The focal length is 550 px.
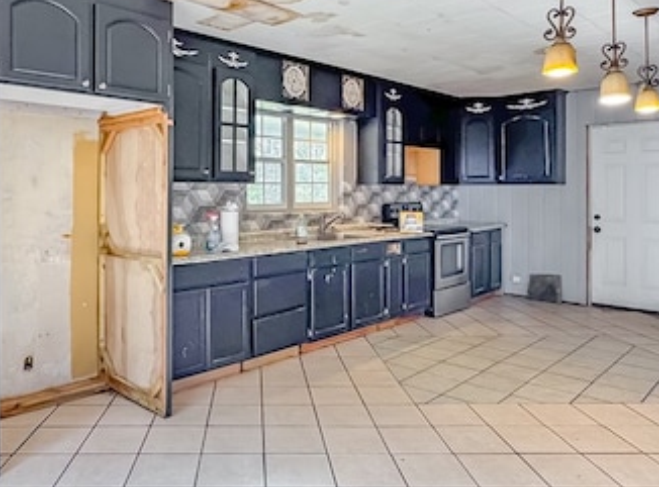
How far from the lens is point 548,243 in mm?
7295

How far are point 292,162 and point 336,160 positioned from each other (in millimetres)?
692

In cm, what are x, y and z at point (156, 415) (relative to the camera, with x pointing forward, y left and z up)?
(337, 108, -104)

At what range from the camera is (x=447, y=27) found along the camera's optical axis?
4.04m

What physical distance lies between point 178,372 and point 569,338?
3707 millimetres

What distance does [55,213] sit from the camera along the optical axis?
345 centimetres

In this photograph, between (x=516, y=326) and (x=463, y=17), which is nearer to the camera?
(x=463, y=17)

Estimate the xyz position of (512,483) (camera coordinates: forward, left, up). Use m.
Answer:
(2.89, -0.81, -1.10)

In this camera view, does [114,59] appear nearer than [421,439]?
Yes

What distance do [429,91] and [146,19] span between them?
4.49 meters

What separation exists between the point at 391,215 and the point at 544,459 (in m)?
3.68

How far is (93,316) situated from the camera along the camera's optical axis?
12.3ft

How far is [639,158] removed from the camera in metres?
6.65

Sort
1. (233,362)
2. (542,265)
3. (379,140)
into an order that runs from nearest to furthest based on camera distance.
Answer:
(233,362)
(379,140)
(542,265)

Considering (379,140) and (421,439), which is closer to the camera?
(421,439)

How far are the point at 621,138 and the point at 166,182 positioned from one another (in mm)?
5543

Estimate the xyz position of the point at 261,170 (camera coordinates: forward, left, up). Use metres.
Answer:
(5.01, 0.65, 0.68)

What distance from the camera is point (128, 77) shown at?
2.88 m

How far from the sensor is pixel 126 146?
344 centimetres

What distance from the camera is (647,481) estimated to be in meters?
3.01

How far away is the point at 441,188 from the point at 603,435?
4.59 metres

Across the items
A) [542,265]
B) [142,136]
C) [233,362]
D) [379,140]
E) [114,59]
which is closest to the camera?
[114,59]

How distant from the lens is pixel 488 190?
771 centimetres
